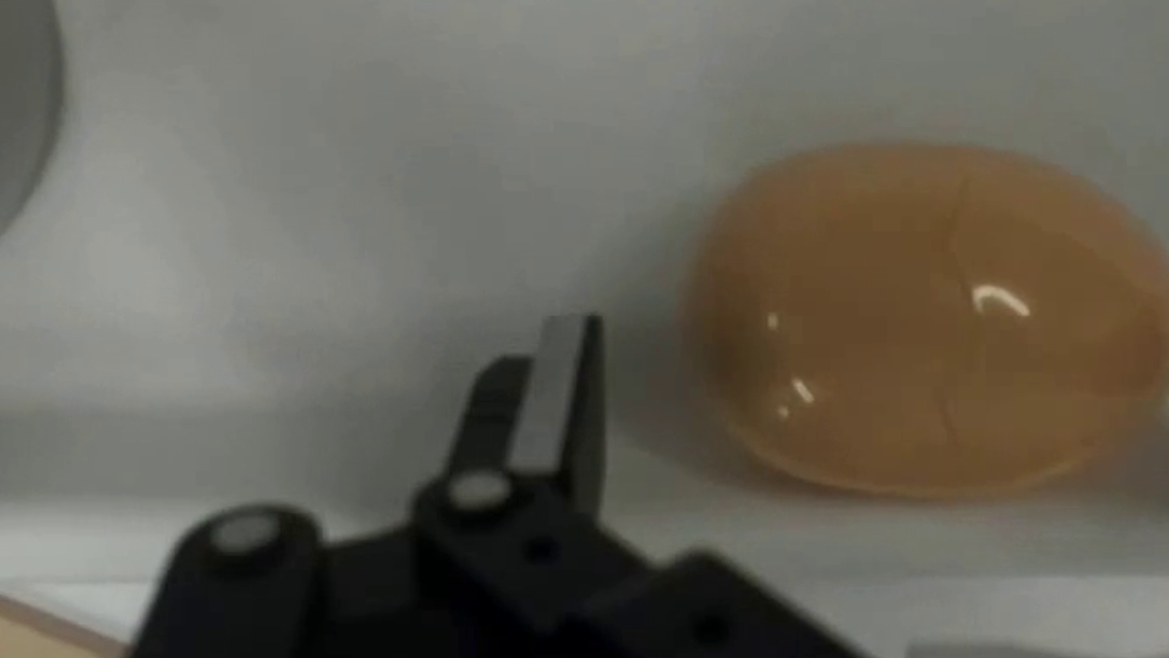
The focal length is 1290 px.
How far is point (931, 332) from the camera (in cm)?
15.1
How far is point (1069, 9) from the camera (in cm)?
17.6
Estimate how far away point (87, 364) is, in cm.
19.9
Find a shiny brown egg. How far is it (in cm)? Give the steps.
Location: (935, 311)
Edge pixels: (936, 145), (936, 496)
Span in pixels = 496 - 145 = 351 px
Physical span ≈ 4.3 cm
Distance = focal length · physical span / span in pixels = 1290 · 4.3 / 351 = 15.8 cm
